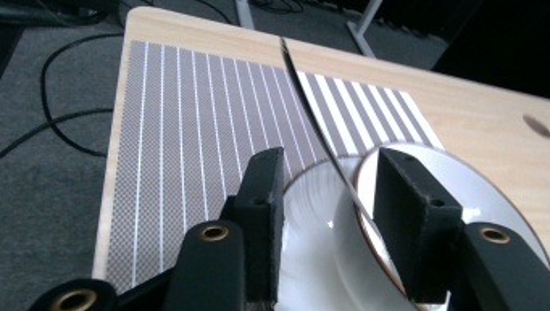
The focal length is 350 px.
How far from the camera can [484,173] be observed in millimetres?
352

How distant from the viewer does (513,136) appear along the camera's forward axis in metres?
0.439

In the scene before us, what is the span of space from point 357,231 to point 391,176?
6.6 cm

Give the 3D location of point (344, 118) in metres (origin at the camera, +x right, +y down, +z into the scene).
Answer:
(0.067, -0.035, 0.332)

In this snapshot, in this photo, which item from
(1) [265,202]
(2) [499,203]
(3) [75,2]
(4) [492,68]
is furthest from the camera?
(4) [492,68]

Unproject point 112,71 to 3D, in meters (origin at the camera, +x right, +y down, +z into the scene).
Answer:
(-0.565, -0.293, 1.259)

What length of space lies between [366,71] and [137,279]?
338 millimetres

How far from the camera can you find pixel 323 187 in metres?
0.222

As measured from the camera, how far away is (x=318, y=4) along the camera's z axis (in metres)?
2.330

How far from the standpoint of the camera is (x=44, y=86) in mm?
1117

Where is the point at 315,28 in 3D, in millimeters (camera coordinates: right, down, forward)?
(244, -760, 2072)

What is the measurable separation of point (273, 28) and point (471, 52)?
99.9 cm

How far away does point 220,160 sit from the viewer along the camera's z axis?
9.73 inches

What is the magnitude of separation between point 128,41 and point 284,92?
0.460ft

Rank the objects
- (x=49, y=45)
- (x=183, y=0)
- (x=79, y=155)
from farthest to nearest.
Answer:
(x=183, y=0), (x=49, y=45), (x=79, y=155)

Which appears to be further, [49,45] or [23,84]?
[49,45]

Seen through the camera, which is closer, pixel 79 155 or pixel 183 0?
pixel 79 155

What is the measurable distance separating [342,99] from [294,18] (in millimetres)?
1868

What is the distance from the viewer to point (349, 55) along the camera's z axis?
42.8 centimetres

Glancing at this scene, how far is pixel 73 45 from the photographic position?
1278 mm

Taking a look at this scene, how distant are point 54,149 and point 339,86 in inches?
35.76

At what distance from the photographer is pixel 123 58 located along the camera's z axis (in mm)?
286

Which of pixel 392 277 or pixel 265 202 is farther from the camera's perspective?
pixel 392 277
